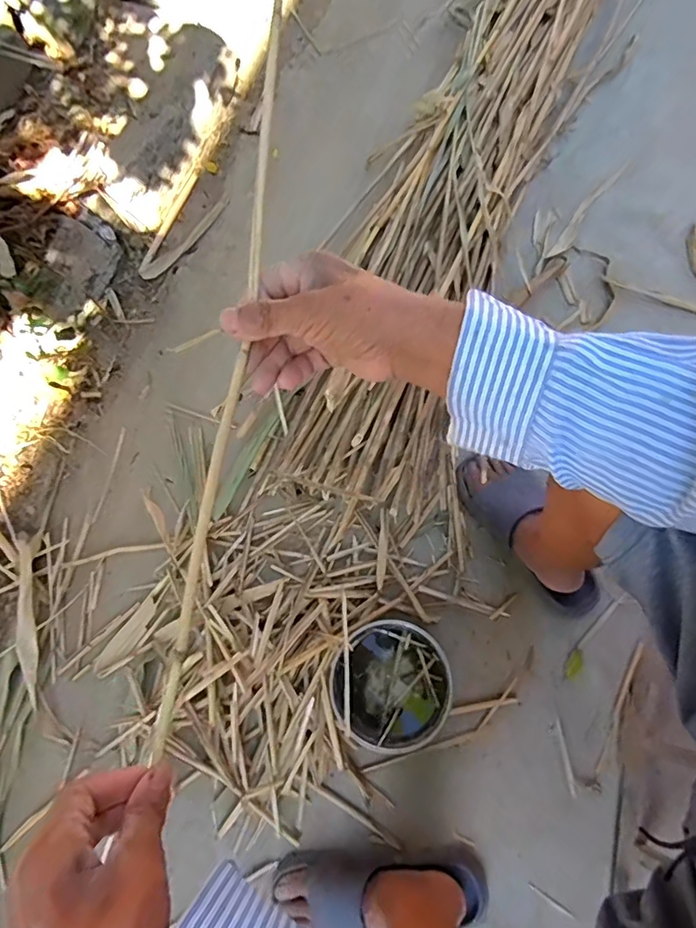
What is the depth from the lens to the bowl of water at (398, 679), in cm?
72.3
